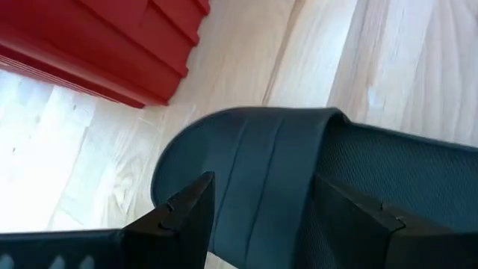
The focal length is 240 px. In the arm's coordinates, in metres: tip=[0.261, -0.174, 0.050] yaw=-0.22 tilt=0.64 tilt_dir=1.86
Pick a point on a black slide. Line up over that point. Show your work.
Black slide: at (266, 148)
Going straight down, the gripper lands at: (270, 179)
Gap right in the picture: about -0.002 m
Gap up in the picture: about 0.016 m
Picture right, in the arm's axes = (cos(yaw), sin(yaw)) = (cos(-0.22), sin(-0.22)) = (0.976, -0.218)
Picture up, in the arm's axes = (-sin(yaw), cos(yaw)) = (0.218, 0.976)
Move = gap right * picture right + gap up * picture up = -0.002 * (0.976, -0.218) + 0.016 * (0.218, 0.976) = (0.002, 0.016) m
Target = tip + move = (0.261, -0.174) + (0.002, 0.016) = (0.263, -0.158) m
Length of the move = sqrt(0.002^2 + 0.016^2) = 0.016 m
Lined up before moving (within 0.02 m)? 0.016 < 0.02, so yes
